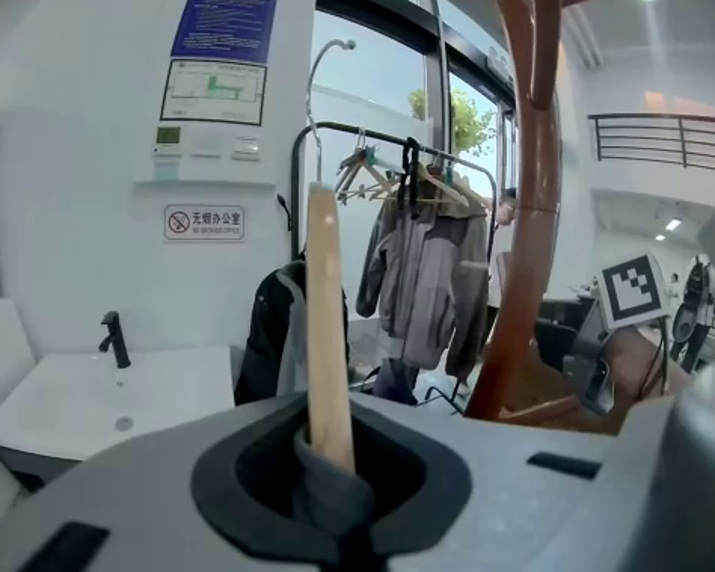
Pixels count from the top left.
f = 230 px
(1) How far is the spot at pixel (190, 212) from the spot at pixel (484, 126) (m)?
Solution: 2.279 m
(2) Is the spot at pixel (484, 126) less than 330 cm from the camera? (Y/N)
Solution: Y
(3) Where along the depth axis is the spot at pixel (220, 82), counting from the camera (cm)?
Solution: 45.8 cm
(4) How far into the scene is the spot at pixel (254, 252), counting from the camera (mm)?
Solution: 688 mm
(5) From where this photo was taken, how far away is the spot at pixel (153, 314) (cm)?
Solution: 56.4 cm
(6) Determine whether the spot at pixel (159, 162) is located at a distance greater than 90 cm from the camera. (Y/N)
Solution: N
